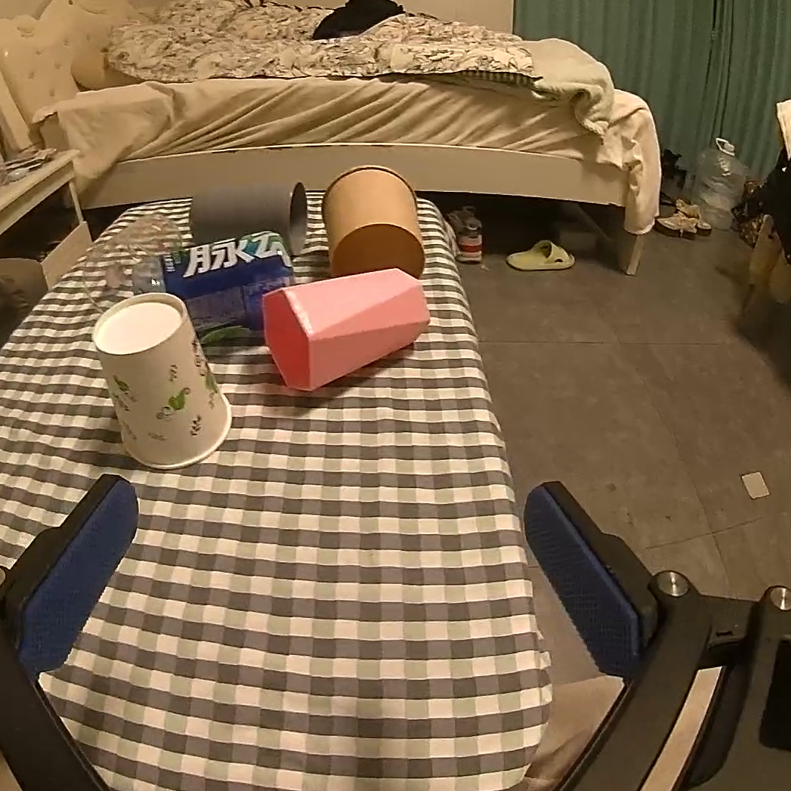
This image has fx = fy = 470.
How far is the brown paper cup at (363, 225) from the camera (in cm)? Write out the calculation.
Real size ≈ 7.1 cm
Opposite edges: (326, 231), (417, 218)
Size in the image = √((417 - 326)² + (231 - 218)²) = 92 px
Depth = focal length · real size / size in the image = 470 · 7.1 / 92 = 36.3 cm
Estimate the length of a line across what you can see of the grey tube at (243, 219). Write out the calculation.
Real size ≈ 11.2 cm
Opposite edges: (190, 219), (306, 219)
Size in the image = 306 - 190 = 116 px
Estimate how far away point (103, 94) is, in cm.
118.7
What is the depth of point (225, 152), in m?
1.218
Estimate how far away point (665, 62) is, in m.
2.066
